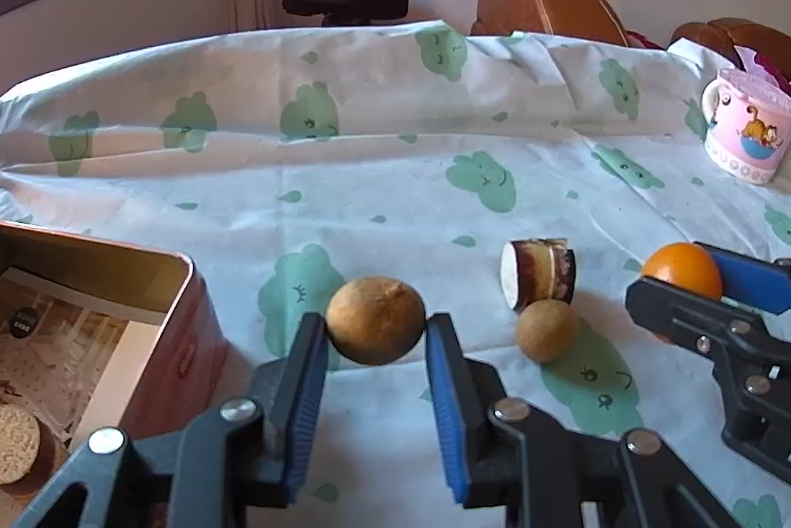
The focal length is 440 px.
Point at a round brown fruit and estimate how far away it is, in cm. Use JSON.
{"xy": [376, 319], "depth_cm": 10.9}
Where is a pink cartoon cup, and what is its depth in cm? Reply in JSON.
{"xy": [749, 130], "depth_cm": 28.3}
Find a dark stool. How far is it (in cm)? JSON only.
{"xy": [346, 1], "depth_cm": 175.6}
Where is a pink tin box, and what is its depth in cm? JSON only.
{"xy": [187, 293], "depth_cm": 13.7}
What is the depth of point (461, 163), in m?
0.294
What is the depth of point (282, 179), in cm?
27.0
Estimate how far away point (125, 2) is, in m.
1.262
